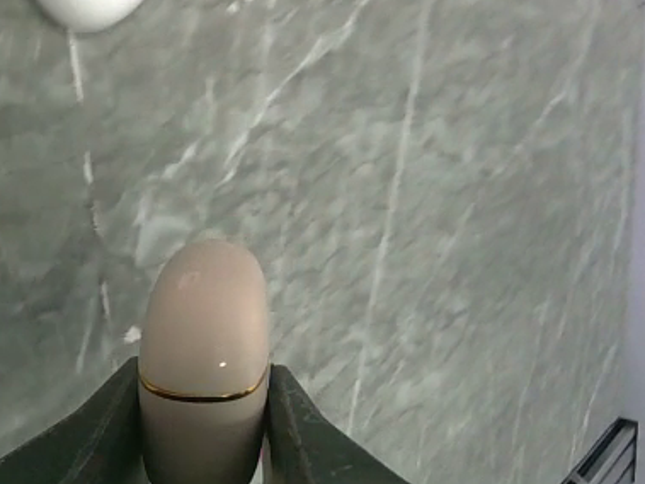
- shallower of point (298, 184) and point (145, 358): point (145, 358)
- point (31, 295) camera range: 18.4cm
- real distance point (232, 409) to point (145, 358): 1.7cm
